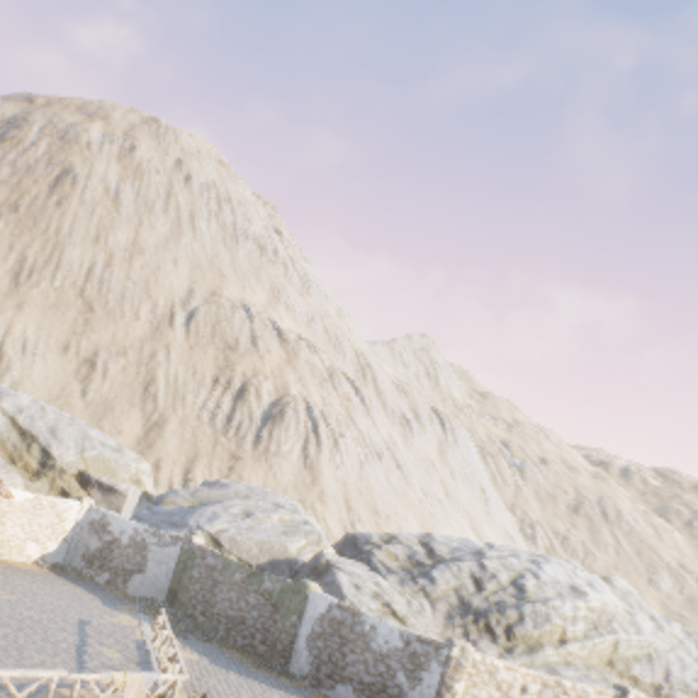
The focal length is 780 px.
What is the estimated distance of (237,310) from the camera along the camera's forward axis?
77692 mm

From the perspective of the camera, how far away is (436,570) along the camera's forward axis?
33.3m

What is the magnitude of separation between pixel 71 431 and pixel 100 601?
11655mm

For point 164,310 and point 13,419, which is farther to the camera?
point 164,310

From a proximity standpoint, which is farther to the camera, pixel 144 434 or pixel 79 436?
pixel 144 434

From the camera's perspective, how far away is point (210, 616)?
94.1ft

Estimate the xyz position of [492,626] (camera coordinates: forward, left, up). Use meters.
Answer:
(30.18, -5.43, -10.89)

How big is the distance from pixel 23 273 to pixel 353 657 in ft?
175

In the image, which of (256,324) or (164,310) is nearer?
(164,310)

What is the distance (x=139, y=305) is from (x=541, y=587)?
4896 centimetres

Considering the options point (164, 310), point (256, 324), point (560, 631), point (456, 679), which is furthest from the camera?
point (256, 324)

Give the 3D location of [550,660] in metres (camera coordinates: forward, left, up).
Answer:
(29.25, -7.41, -11.79)

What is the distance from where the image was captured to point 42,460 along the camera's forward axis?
34.6 metres

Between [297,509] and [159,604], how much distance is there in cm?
897

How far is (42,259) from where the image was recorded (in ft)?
227

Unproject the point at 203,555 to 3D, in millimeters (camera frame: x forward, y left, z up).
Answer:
(29916, 5906, -8343)

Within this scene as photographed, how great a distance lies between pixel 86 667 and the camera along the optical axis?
1935 centimetres

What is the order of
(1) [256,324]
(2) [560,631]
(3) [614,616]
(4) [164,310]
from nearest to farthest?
(2) [560,631] → (3) [614,616] → (4) [164,310] → (1) [256,324]

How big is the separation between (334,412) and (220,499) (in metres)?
33.3

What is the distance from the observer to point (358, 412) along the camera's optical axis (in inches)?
3001

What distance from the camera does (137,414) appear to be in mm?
58462

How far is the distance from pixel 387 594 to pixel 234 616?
6.02m

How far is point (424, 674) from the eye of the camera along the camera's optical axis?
76.4 ft
